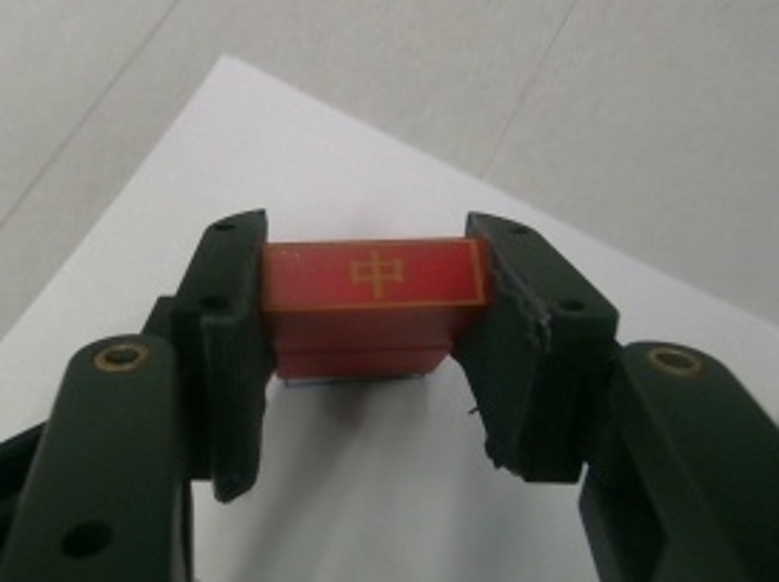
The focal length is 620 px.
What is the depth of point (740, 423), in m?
0.065
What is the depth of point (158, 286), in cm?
13.6
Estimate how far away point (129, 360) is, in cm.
7.6
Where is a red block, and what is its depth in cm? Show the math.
Position in the image: (369, 300)
Edge pixels: (263, 311), (483, 305)
Apparent size = sqrt((483 - 263)^2 + (311 - 305)^2) = 220 px
Physical size: about 2.9 cm
Distance = focal length * physical size / apparent size = 620 * 2.9 / 220 = 8.2 cm
